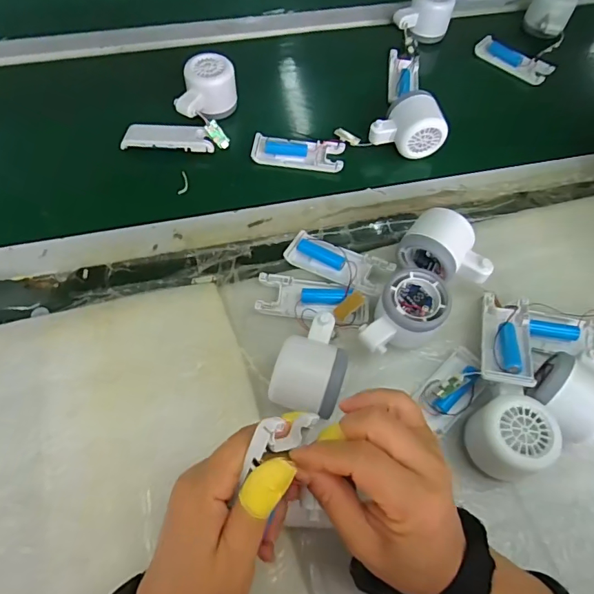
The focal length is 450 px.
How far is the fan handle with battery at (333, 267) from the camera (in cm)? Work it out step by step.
Edges: (288, 245), (386, 280)
Actual span ≈ 10.3 cm
Apparent span = √((386 - 288)² + (280 - 245)²) = 104 px
Depth = focal length × actual span / apparent span = 450 × 10.3 / 104 = 44.6 cm
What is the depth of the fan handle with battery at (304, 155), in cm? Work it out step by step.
Edges: (250, 151), (343, 161)
Actual span ≈ 10.9 cm
Apparent span = √((343 - 250)² + (161 - 151)²) = 94 px
Depth = focal length × actual span / apparent span = 450 × 10.9 / 94 = 52.2 cm
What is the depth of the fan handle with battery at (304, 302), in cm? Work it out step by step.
Edges: (256, 300), (368, 318)
Actual span ≈ 10.7 cm
Apparent span = √((368 - 256)² + (318 - 300)²) = 113 px
Depth = focal length × actual span / apparent span = 450 × 10.7 / 113 = 42.6 cm
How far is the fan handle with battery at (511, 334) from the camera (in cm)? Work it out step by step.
Edges: (495, 295), (495, 382)
Actual span ≈ 7.6 cm
Apparent span = 382 - 295 = 87 px
Depth = focal length × actual span / apparent span = 450 × 7.6 / 87 = 39.3 cm
